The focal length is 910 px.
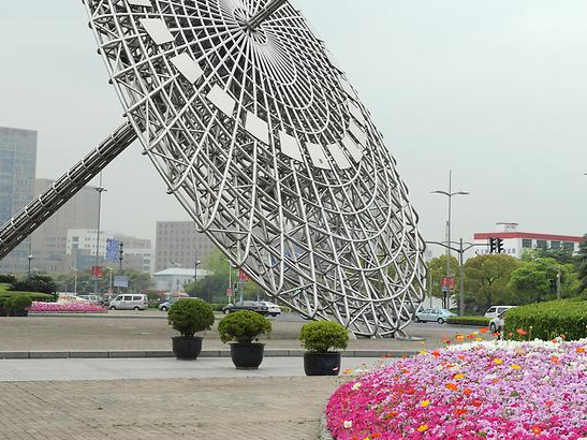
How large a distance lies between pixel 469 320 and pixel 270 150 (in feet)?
113

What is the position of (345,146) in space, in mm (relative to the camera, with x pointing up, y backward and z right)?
(3233, -39904, 2265)

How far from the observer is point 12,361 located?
25.1 m

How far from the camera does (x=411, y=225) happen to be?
4155 centimetres

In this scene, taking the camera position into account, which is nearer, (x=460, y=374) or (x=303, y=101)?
(x=460, y=374)

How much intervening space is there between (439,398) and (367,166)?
98.1 ft

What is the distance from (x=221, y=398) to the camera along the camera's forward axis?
55.4 feet

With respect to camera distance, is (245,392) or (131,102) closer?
(245,392)

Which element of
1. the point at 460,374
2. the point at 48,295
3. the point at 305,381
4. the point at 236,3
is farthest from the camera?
the point at 48,295

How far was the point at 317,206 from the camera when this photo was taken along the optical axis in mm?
35726

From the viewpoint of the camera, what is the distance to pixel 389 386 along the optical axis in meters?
13.2

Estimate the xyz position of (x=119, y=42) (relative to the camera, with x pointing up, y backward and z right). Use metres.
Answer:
(6.32, -32.67, -6.17)

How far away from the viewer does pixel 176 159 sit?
3290 centimetres

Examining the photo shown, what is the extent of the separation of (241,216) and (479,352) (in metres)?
20.0

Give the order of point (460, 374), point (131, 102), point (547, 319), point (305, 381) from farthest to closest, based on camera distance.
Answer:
point (131, 102)
point (305, 381)
point (547, 319)
point (460, 374)

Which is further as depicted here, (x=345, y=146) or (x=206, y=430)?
(x=345, y=146)

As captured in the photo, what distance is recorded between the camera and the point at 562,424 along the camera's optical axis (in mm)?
8625

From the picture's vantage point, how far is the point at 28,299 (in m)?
59.8

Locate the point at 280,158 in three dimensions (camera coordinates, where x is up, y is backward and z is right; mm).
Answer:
(2400, -35425, -496)

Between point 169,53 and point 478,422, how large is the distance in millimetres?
26264

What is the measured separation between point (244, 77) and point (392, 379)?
2333cm

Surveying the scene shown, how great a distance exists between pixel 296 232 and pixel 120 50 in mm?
9403

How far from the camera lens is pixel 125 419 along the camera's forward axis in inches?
553
